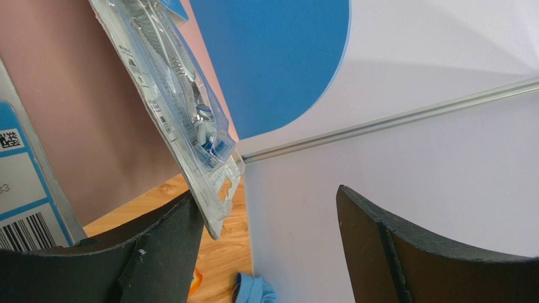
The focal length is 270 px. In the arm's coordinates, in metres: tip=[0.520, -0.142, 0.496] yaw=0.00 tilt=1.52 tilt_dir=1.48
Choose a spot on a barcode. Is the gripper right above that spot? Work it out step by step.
Barcode: pixel (25, 235)
Where the gripper would land: (187, 209)
Gap right in the image: about -0.077 m
Gap up in the image: about -0.040 m
Image right, in the arm's axes = (cos(yaw), sin(yaw)) = (cos(0.00), sin(0.00)) = (1.000, 0.000)
Image up, in the arm's axes = (-sin(yaw), cos(yaw)) = (0.000, 1.000)
Move = gap right * image right + gap up * image up = -0.077 * (1.000, 0.000) + (-0.040) * (0.000, 1.000) = (-0.077, -0.040) m
New position = tip + move = (0.520, -0.142) + (-0.077, -0.040) = (0.443, -0.182) m
Distance to move = sqrt((-0.077)^2 + (-0.040)^2) = 0.087 m
Lined up (within 0.02 m)? 0.087 >= 0.02, so no
